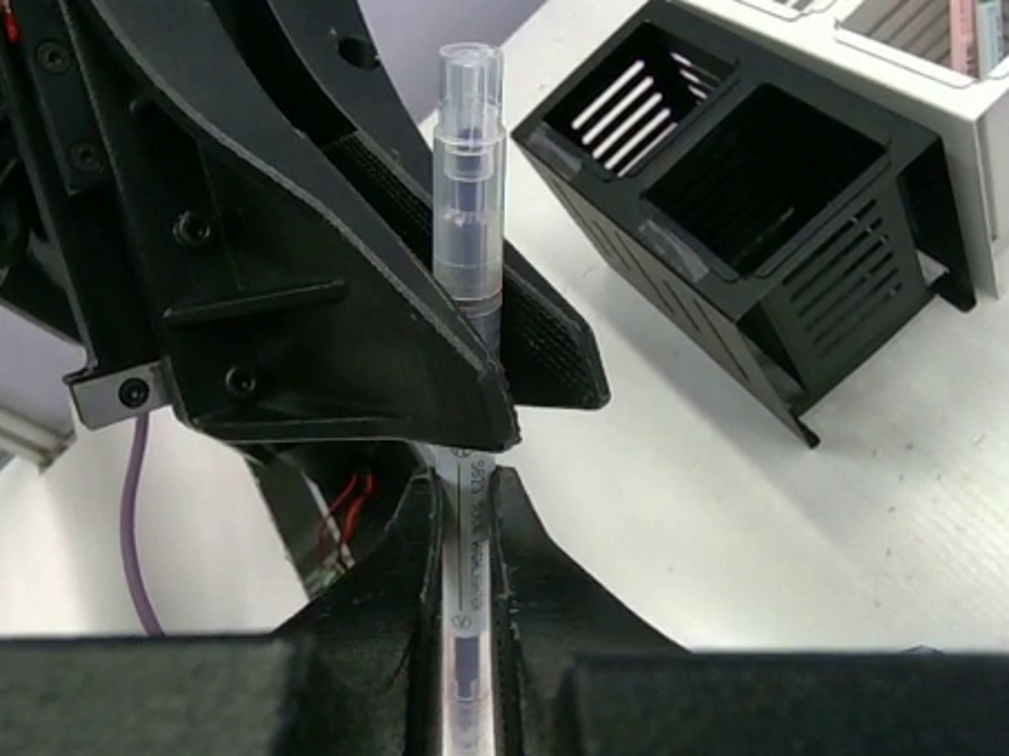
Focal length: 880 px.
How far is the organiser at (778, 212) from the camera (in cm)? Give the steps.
Actual span ≈ 20.6 cm
Edge pixels: (611, 38), (899, 325)
Span in pixels = √((899 - 611)² + (325 - 38)²) = 407 px
Depth = focal length · actual span / span in pixels = 880 · 20.6 / 407 = 44.5 cm
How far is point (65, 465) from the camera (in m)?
0.778
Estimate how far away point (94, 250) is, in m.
0.172
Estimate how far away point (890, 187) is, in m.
0.355
